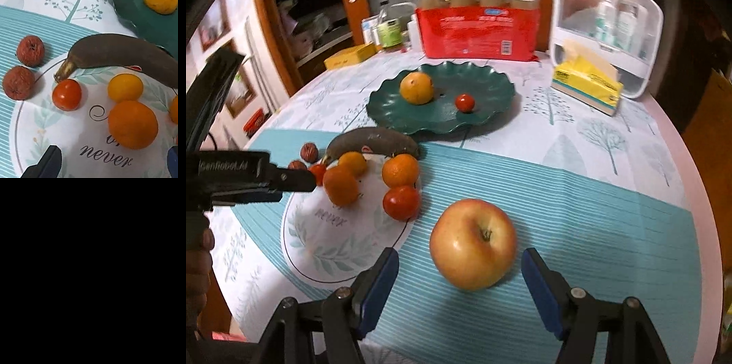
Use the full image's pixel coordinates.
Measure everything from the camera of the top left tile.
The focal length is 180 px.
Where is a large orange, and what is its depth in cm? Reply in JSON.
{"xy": [132, 124], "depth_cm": 14.8}
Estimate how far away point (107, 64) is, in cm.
18.5
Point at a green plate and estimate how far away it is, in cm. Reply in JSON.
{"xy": [171, 33], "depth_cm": 23.5}
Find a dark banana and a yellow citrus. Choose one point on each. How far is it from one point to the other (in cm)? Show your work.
Dark banana: at (127, 56), depth ≈ 18.1 cm
Yellow citrus: at (125, 87), depth ≈ 16.6 cm
Gap in the image plane ≈ 3.3 cm
Depth gap = 18.1 - 16.6 = 1.5 cm
Total distance = √(gap in the image plane² + depth gap²) = √(3.3² + 1.5²) = 3.6 cm
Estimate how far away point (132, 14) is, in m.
0.220
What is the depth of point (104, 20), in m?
0.217
